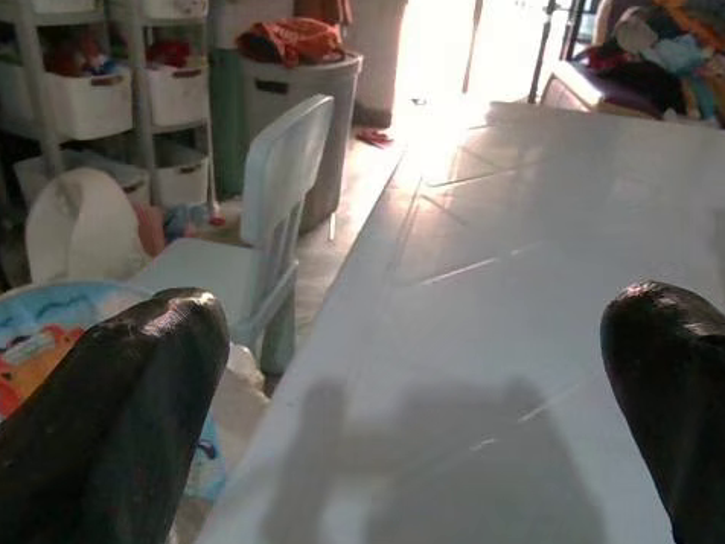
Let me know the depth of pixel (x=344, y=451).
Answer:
25.1 centimetres
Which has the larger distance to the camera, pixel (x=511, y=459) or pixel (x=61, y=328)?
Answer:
pixel (x=61, y=328)
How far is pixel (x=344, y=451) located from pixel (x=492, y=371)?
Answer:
9.7 centimetres
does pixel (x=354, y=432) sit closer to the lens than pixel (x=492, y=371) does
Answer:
yes
